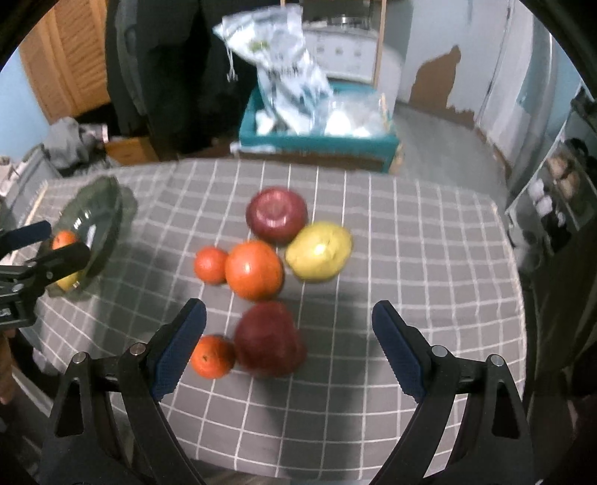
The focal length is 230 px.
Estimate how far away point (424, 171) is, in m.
0.896
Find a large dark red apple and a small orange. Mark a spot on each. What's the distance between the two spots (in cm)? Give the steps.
Large dark red apple: pixel (276, 213), depth ≈ 25.1 cm
Small orange: pixel (212, 359), depth ≈ 18.6 cm
Gap across the image ≈ 15.2 cm
Depth gap = 25.1 − 18.6 = 6.5 cm
Distance = √(gap across the image² + depth gap²) = √(15.2² + 6.5²) = 16.5 cm
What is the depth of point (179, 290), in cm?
25.9
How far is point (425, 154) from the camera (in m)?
0.962
